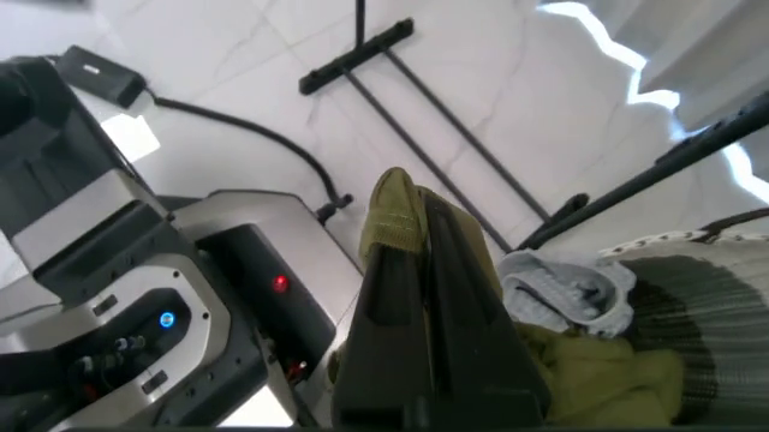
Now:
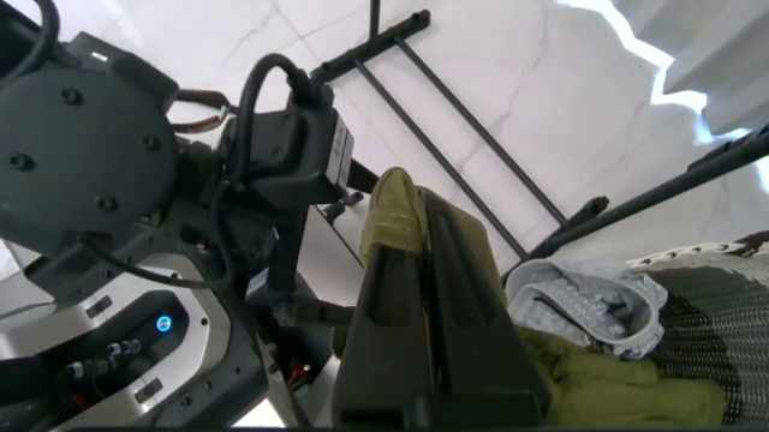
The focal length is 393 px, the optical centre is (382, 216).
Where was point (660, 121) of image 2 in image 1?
[636, 120]
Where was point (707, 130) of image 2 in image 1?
[680, 127]
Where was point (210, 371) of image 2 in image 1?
[213, 363]
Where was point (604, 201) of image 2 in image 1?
[585, 197]
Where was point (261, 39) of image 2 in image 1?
[249, 49]
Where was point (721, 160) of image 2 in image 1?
[683, 153]
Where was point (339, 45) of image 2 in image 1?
[326, 53]
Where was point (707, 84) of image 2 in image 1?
[678, 83]
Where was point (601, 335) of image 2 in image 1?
[576, 317]
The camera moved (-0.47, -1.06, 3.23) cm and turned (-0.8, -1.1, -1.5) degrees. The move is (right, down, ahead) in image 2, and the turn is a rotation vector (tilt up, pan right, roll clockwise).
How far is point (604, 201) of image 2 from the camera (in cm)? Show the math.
Same point in image 1: (585, 197)
Lens distortion: small
With the camera's turn undone = (585, 197) rotated by (0.8, 1.1, 1.5) degrees = (595, 197)
Parallax in x = 595 - 604 = -9 px, too small to triangulate
Estimated depth ≈ 98.6 cm
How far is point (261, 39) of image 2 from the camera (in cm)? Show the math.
Same point in image 1: (249, 49)
Lens distortion: small
With the camera's turn undone = (249, 49) rotated by (0.8, 1.1, 1.5) degrees = (261, 40)
Parallax in y = 40 - 39 = 1 px, too small to triangulate
Estimated depth ≈ 108.7 cm
